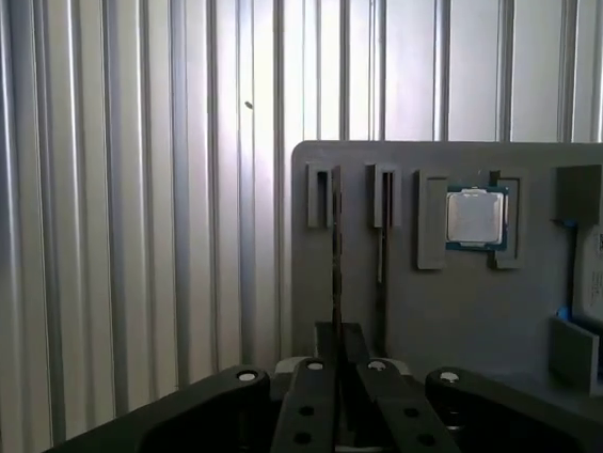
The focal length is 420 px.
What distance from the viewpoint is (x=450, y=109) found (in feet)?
0.833

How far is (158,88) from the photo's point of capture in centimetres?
25.0

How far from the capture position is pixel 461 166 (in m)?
0.248

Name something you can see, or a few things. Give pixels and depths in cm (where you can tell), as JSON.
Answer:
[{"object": "ram", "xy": [335, 248]}, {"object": "grey tray", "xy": [465, 322], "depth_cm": 25.7}, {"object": "processor chip", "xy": [477, 219], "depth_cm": 24.4}]

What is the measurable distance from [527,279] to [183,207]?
0.215 metres

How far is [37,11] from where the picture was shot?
24.5cm

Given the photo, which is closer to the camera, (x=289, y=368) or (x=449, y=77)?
(x=289, y=368)

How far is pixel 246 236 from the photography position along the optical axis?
0.259 metres

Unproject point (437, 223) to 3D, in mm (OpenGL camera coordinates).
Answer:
(79, 2, -244)

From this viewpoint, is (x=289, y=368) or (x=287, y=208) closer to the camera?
(x=289, y=368)

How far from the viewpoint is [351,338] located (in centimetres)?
14.3

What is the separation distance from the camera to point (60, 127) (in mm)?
251

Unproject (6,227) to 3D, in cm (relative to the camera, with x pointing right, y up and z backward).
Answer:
(-17.9, 0.0, -25.5)

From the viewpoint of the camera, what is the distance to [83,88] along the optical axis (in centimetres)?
24.9

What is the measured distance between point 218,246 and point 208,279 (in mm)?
21

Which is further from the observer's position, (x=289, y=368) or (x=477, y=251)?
(x=477, y=251)

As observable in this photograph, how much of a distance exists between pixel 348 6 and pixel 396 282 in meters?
0.167

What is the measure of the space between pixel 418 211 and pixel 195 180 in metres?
0.134
